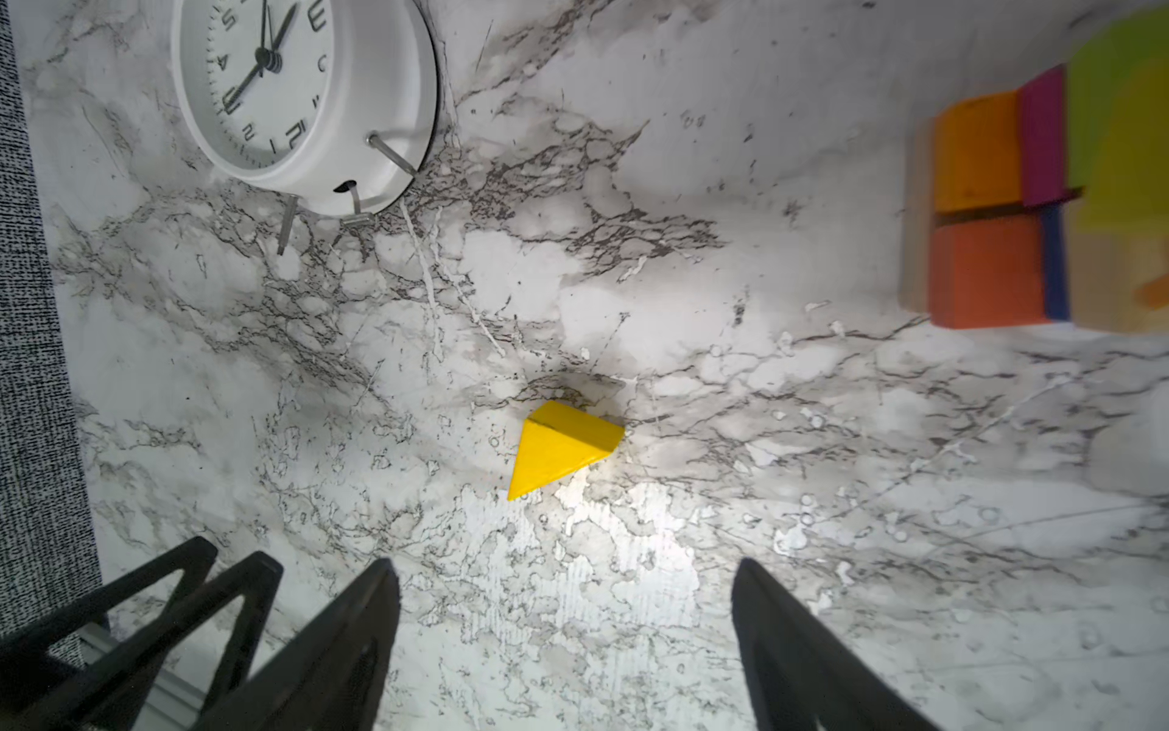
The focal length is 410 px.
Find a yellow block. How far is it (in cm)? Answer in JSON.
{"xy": [566, 440], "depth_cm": 17.5}
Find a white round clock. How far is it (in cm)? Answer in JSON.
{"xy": [306, 84], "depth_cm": 17.8}
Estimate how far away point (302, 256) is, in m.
0.25
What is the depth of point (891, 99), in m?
0.14
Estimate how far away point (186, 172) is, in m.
0.28
